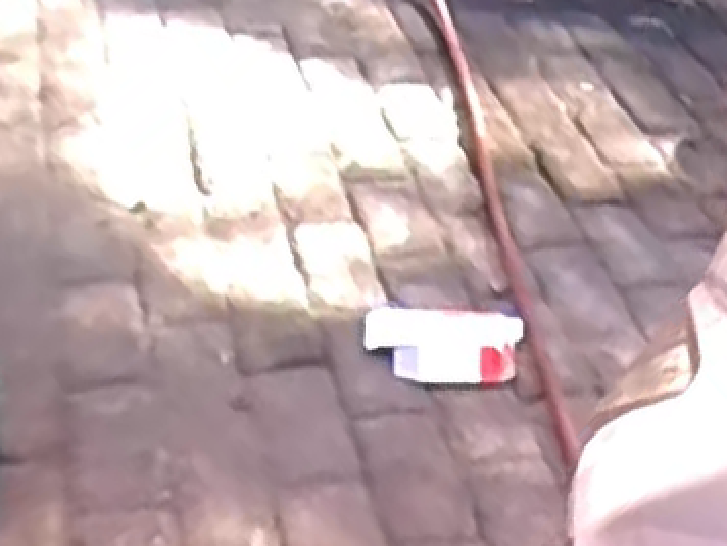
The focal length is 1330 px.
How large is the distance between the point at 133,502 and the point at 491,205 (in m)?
0.77

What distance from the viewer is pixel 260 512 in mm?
1373

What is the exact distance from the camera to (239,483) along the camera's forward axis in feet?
4.63

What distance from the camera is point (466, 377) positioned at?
1.55m

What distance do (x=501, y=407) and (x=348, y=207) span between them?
47.9 cm

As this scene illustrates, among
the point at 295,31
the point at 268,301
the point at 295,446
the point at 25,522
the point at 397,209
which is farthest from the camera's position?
the point at 295,31

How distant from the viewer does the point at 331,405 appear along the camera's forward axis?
60.42 inches

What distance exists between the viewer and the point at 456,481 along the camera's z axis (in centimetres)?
144.3

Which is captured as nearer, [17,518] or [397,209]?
[17,518]

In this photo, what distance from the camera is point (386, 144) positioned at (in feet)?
6.72

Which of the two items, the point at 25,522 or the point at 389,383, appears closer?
the point at 25,522

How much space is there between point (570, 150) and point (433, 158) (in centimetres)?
23.0

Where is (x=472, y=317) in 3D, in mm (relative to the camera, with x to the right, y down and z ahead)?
(137, 56, 1654)

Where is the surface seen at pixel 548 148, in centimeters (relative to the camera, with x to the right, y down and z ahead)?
(29.1, -19.5, 208.4)

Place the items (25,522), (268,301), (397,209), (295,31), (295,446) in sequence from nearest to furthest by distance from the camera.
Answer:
(25,522) → (295,446) → (268,301) → (397,209) → (295,31)

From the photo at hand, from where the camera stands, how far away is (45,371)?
1.51 metres

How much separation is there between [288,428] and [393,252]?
0.37m

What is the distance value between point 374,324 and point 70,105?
718 mm

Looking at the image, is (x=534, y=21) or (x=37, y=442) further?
(x=534, y=21)

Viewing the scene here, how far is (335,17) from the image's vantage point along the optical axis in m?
2.48

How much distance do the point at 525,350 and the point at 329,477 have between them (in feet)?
1.01

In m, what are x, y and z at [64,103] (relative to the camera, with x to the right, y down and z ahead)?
(-0.461, -0.261, 2.101)

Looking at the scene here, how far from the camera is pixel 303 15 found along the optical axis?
2467 mm
